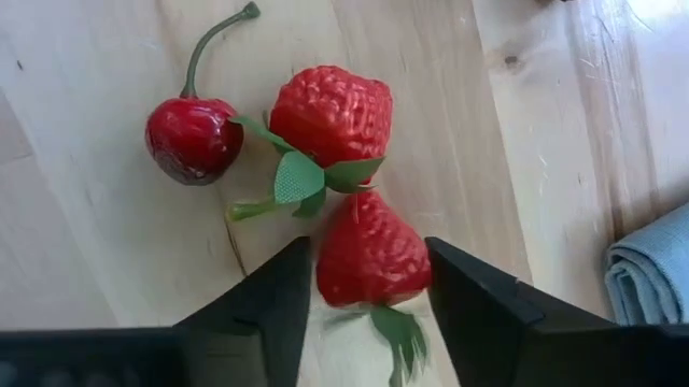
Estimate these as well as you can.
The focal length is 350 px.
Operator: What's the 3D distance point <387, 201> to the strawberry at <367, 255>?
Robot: About 3.1 centimetres apart.
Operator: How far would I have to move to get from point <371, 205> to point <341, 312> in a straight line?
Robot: Approximately 4.3 centimetres.
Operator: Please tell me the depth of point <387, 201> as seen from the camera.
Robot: Around 11.3 centimetres.
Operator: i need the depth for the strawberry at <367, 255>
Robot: About 8.6 centimetres from the camera.
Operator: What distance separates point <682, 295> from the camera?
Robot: Point <682, 295> sits about 11.6 centimetres away.
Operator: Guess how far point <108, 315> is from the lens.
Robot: It's roughly 10.2 centimetres from the lens.
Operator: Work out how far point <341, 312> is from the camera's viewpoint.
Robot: 11.6 centimetres from the camera.
